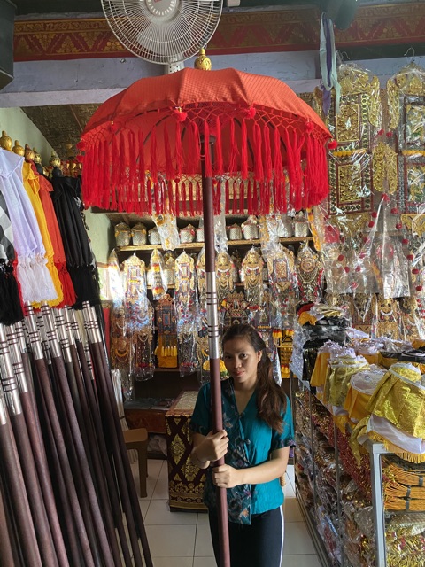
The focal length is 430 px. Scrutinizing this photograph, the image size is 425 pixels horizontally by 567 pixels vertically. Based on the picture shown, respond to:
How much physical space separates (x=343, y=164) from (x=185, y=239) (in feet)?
7.62

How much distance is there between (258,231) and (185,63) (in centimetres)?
236

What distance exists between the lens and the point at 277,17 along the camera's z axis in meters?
2.29

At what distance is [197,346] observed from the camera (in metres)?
4.43

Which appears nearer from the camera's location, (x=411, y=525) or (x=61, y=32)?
(x=411, y=525)

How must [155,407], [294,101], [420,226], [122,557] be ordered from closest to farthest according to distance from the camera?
1. [294,101]
2. [122,557]
3. [420,226]
4. [155,407]

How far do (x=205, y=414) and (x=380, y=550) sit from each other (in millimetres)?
740

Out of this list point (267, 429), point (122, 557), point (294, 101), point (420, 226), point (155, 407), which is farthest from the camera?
point (155, 407)

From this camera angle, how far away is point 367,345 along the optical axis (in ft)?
7.24

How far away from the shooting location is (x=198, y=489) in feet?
10.1

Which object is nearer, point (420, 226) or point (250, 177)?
point (250, 177)

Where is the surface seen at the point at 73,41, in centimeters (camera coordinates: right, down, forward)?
(-76, -132, 231)

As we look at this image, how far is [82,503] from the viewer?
1.72 meters

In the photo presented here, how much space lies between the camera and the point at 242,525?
1.46 metres

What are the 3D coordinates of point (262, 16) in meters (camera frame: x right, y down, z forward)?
(0.27, -1.43, 2.29)

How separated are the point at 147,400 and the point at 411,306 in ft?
9.60

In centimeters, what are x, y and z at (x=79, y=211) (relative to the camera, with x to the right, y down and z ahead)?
(-73, -40, 234)

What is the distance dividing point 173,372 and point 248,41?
3.48m

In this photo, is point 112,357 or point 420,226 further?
point 112,357

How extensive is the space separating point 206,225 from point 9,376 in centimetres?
88

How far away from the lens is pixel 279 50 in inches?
90.5

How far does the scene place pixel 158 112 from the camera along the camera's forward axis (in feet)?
3.90

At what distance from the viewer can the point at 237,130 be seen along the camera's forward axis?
1.62 m
